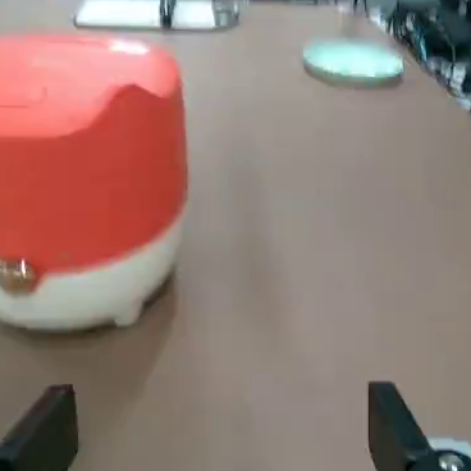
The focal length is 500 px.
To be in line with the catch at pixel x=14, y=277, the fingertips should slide 136 mm to the left.
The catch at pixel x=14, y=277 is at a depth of 297 mm.
